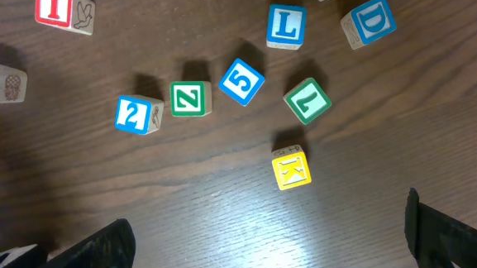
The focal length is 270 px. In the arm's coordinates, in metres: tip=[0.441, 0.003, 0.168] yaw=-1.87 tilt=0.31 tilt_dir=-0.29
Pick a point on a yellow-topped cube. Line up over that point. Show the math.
Yellow-topped cube: at (289, 162)
Spot straight below the gripper: (263, 149)
Offset right in the picture ~ 0.023 m
Offset up in the picture ~ -0.007 m
Picture right, in the arm's axes = (cos(yaw), sin(yaw)) = (cos(-1.87), sin(-1.87)) = (-0.295, -0.956)
Picture up, in the arm's axes = (-sin(yaw), cos(yaw)) = (0.956, -0.295)
Move = offset right * picture right + offset up * picture up = 0.023 * (-0.295, -0.956) + (-0.007) * (0.956, -0.295) = (-0.013, -0.020) m
New position = tip + move = (0.441, 0.003) + (-0.013, -0.020) = (0.428, -0.017) m
Distance to move = sqrt((-0.013)**2 + (-0.020)**2) = 0.024 m
Lined up to begin with (within 0.02 m)? 0.024 >= 0.02, so no
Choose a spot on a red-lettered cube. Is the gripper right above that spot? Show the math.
Red-lettered cube: at (64, 10)
Spot straight below the gripper: (263, 149)
Offset right in the picture ~ -0.165 m
Offset up in the picture ~ 0.122 m
Picture right, in the arm's axes = (cos(yaw), sin(yaw)) = (cos(-1.87), sin(-1.87)) = (-0.295, -0.956)
Picture up, in the arm's axes = (-sin(yaw), cos(yaw)) = (0.956, -0.295)
Move = offset right * picture right + offset up * picture up = -0.165 * (-0.295, -0.956) + 0.122 * (0.956, -0.295) = (0.165, 0.122) m
New position = tip + move = (0.441, 0.003) + (0.165, 0.122) = (0.606, 0.125) m
Distance to move = sqrt(0.165**2 + 0.122**2) = 0.205 m
Lined up (within 0.02 m)? 0.205 >= 0.02, so no
